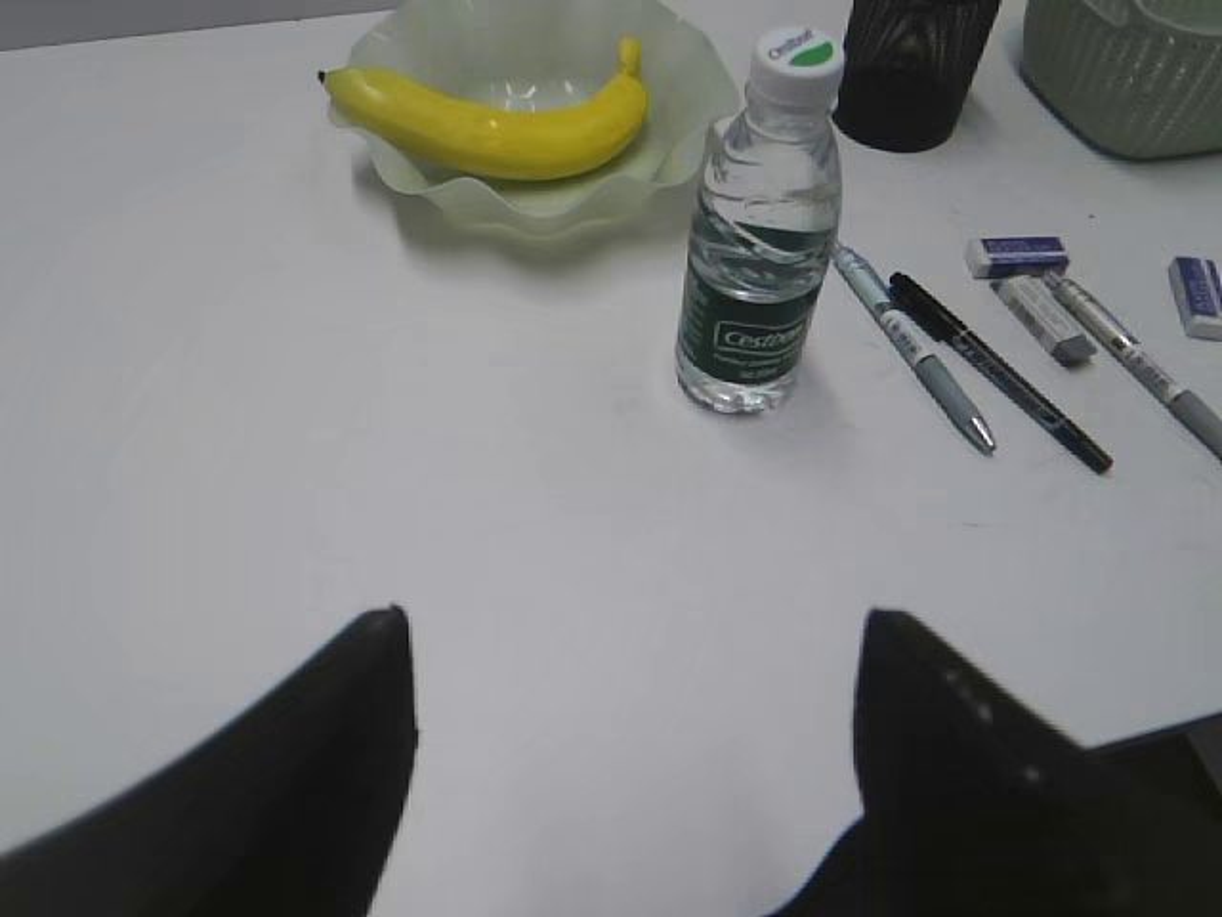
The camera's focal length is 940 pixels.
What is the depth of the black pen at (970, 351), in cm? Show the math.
Actual size ≈ 13.8 cm
Opposite edges: (890, 278), (1104, 471)
Size in the image = √((1104 - 890)² + (471 - 278)²) = 288 px
Depth = focal length × actual size / size in the image = 940 × 13.8 / 288 = 45.0 cm
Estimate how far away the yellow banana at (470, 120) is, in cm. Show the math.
Actual size ≈ 15.6 cm
Opposite edges: (371, 131), (648, 101)
Size in the image = √((648 - 371)² + (131 - 101)²) = 279 px
Depth = focal length × actual size / size in the image = 940 × 15.6 / 279 = 52.6 cm
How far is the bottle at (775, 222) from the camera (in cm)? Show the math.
Actual size ≈ 5.5 cm
Opposite edges: (695, 206), (836, 234)
Size in the image = √((836 - 695)² + (234 - 206)²) = 144 px
Depth = focal length × actual size / size in the image = 940 × 5.5 / 144 = 35.9 cm
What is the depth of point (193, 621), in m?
0.371
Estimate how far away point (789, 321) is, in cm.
39.1
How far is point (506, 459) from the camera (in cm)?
42.1
